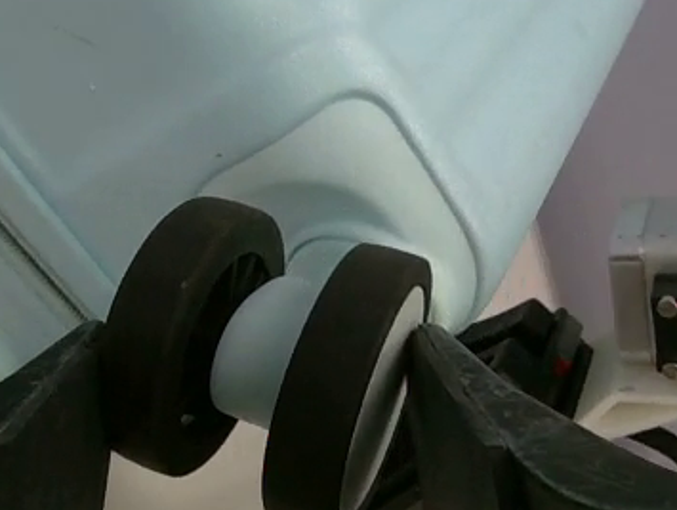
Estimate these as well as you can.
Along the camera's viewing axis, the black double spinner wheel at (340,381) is 120 millimeters out.
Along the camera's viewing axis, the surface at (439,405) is 111 millimeters out.
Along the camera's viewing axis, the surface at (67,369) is 114 millimeters out.
